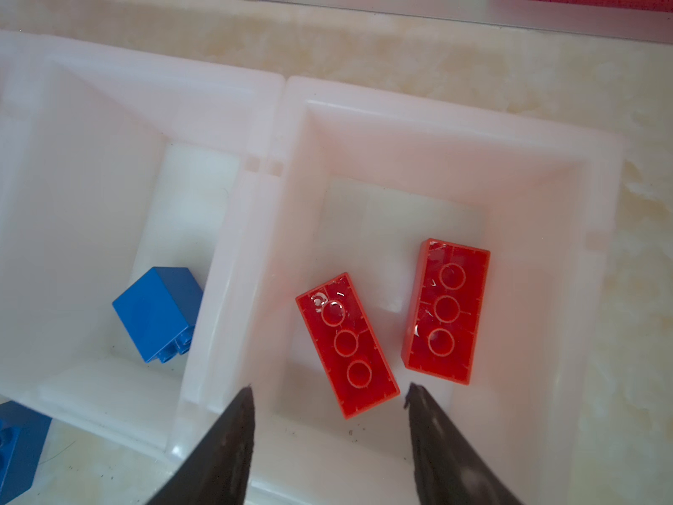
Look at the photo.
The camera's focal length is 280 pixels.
Between the surface at column 368, row 77 and the surface at column 108, row 129, the one that lies farther from the camera is the surface at column 368, row 77.
Out of the surface at column 87, row 56 and the surface at column 97, row 228, closest to the camera is the surface at column 87, row 56.
The surface at column 38, row 203 has a depth from the camera of 5.0 inches.
In the depth comparison of the surface at column 436, row 88 and the surface at column 263, row 332, the closer one is the surface at column 263, row 332.
